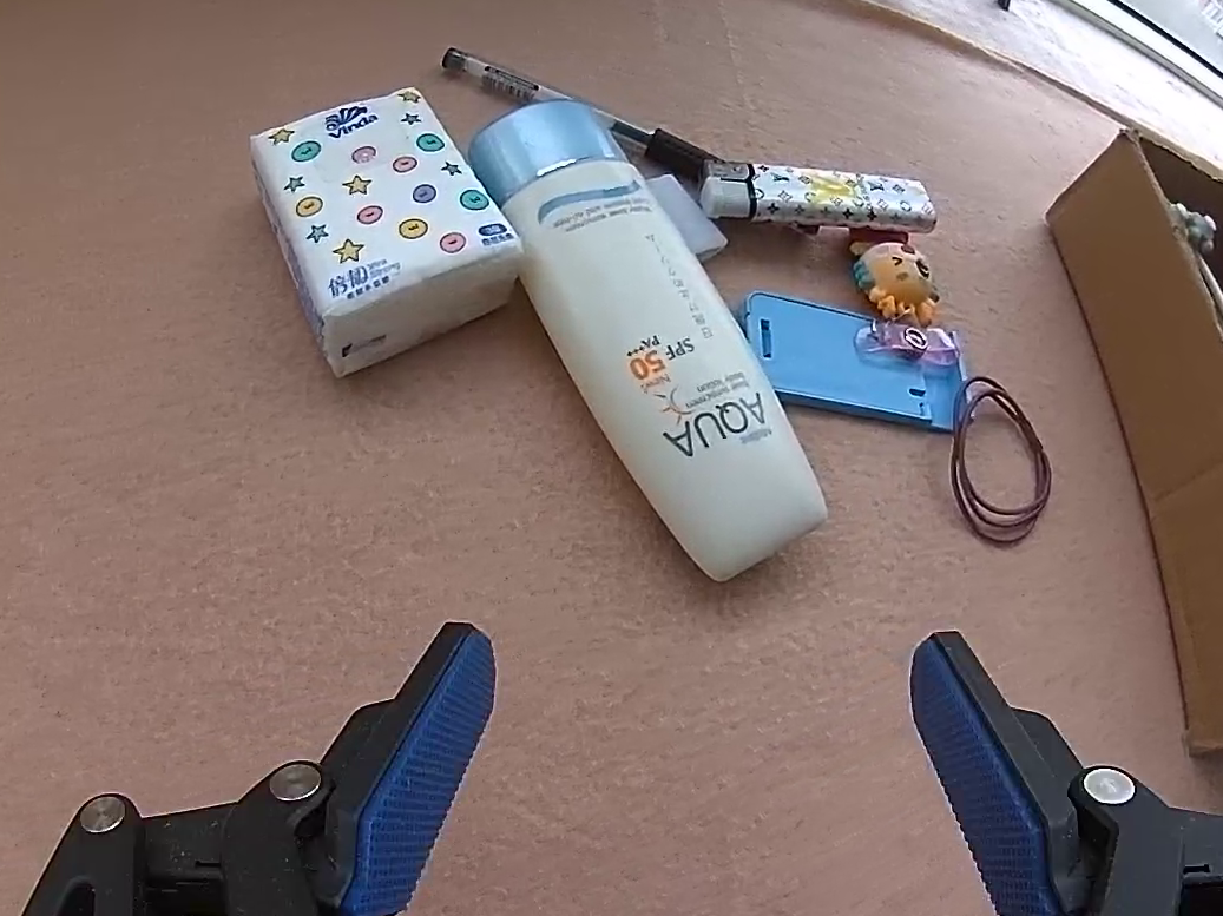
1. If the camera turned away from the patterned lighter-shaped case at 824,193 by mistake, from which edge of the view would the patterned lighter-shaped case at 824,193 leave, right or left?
Right.
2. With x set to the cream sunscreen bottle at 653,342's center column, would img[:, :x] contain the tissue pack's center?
Yes.
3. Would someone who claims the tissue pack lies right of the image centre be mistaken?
Yes.
